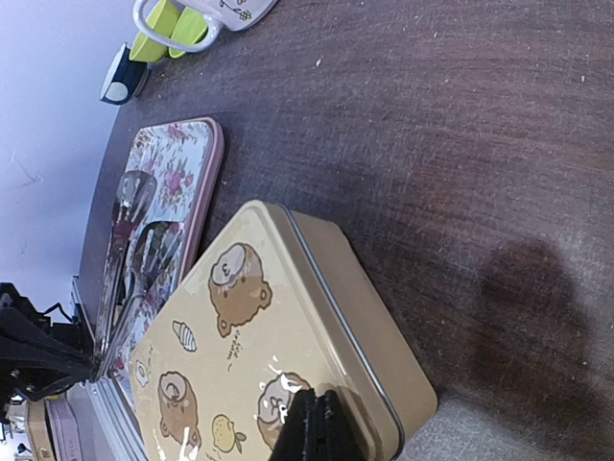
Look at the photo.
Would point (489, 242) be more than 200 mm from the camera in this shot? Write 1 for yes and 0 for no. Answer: 0
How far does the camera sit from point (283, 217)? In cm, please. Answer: Approximately 13 cm.
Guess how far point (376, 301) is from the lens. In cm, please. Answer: It's 14 cm away.
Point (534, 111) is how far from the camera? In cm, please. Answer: Close to 11 cm.
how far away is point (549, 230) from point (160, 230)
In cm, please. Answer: About 30 cm apart.
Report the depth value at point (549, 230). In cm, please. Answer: Roughly 10 cm from the viewpoint.
